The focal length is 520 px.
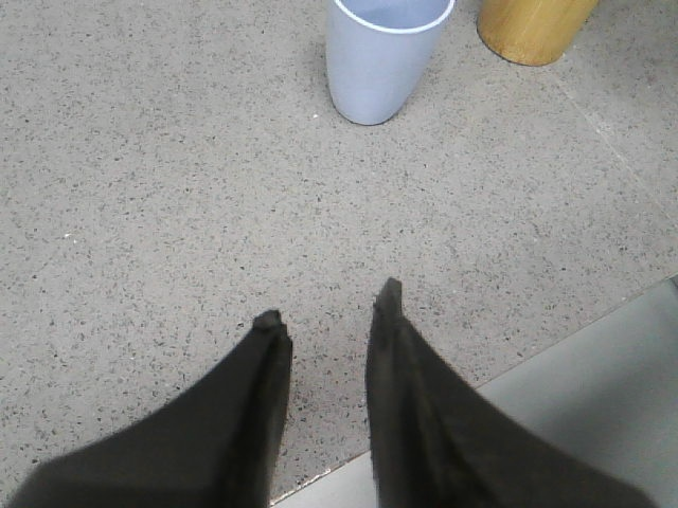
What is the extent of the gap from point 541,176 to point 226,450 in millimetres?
379

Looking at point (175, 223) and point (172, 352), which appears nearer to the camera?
point (172, 352)

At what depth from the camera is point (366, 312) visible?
1.097 feet

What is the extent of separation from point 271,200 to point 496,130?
187 mm

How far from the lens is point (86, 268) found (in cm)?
32.8

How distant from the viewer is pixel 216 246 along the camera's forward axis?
0.344m

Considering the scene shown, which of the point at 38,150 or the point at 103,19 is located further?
the point at 103,19

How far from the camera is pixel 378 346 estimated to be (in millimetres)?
120

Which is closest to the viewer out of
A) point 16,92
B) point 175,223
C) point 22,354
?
point 22,354

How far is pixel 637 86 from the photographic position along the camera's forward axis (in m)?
0.451

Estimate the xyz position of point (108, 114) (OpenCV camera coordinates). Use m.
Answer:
(-0.168, -0.084, 0.380)

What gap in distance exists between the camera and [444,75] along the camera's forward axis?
1.418ft

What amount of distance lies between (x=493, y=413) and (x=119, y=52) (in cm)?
41.7

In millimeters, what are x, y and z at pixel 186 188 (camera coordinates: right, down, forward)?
(-106, -29, 360)

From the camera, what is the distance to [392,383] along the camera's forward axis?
102 mm

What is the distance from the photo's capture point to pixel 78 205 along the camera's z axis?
1.135 ft

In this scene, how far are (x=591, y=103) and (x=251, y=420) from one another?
1.453 feet

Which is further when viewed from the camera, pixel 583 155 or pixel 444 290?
pixel 583 155

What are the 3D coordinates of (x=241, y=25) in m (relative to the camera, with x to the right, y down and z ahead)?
(-0.082, -0.170, 0.433)

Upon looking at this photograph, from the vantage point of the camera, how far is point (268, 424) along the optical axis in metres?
0.092

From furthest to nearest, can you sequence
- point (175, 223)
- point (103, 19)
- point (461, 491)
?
point (103, 19) → point (175, 223) → point (461, 491)

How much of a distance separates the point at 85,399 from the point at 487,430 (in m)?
0.284

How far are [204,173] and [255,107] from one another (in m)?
0.069
